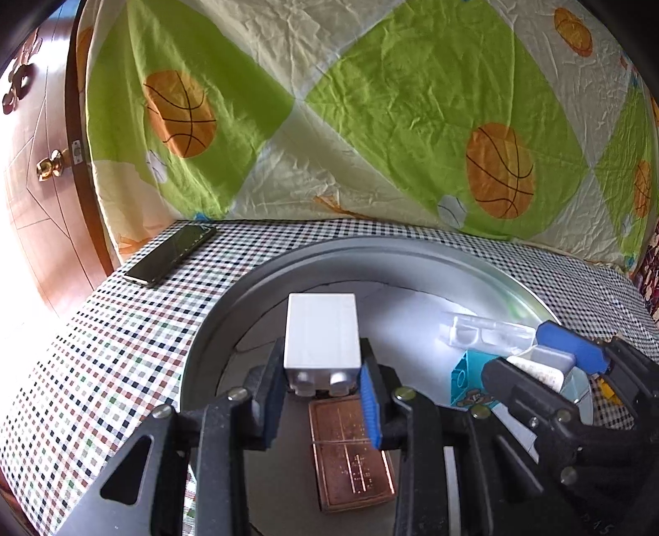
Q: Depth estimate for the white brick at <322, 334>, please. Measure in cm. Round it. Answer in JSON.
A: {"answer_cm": 11}
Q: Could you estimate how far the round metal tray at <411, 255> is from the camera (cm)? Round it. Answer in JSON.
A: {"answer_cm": 24}
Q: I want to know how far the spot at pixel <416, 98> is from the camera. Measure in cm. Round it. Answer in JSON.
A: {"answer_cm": 27}
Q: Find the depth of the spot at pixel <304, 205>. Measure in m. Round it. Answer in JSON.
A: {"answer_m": 0.40}
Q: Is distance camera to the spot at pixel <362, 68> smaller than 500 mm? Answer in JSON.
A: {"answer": true}
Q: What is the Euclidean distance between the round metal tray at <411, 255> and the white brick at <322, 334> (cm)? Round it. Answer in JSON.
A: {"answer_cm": 16}
